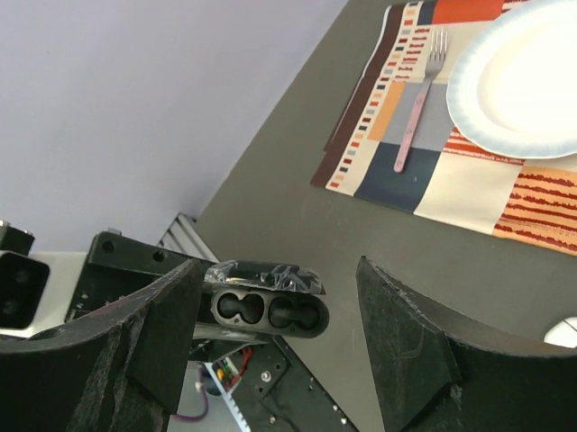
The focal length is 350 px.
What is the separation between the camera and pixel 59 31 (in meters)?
0.476

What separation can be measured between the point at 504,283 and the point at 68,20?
0.633 metres

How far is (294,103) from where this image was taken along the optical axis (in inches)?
25.48

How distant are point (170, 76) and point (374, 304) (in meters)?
0.584

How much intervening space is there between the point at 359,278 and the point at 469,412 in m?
0.082

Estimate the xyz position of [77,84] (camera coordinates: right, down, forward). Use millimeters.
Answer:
(-311, -200, 517)

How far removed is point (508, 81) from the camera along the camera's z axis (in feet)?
1.352

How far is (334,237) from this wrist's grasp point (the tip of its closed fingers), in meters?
0.359

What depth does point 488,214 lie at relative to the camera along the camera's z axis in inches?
15.24

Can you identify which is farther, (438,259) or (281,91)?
(281,91)

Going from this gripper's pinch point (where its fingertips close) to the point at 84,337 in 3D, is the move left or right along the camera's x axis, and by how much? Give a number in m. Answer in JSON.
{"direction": "left", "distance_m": 0.037}

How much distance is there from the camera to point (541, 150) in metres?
0.348

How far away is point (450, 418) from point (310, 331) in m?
0.125

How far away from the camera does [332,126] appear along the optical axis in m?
0.573

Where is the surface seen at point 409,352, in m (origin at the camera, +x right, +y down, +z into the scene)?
(0.030, 0.033, 0.087)

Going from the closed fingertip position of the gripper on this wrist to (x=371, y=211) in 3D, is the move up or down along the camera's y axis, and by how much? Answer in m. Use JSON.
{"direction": "up", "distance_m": 0.030}

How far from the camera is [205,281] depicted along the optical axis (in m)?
0.191

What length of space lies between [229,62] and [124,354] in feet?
2.105

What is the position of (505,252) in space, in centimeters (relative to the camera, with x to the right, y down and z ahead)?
(23.0, 3.6, 37.1)

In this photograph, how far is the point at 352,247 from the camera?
47.9 cm

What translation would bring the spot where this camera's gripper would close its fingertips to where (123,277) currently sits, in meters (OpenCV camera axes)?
(-0.106, 0.019, 0.086)

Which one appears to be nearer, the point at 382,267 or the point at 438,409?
the point at 438,409

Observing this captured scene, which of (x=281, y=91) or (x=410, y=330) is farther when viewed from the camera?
(x=281, y=91)

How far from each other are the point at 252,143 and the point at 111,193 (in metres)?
0.272

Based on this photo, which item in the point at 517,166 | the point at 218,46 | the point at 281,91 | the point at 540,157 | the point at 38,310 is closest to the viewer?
the point at 38,310

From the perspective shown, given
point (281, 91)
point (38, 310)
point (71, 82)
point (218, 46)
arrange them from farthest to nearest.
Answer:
point (281, 91) > point (218, 46) > point (71, 82) > point (38, 310)

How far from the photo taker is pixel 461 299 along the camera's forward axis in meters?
0.381
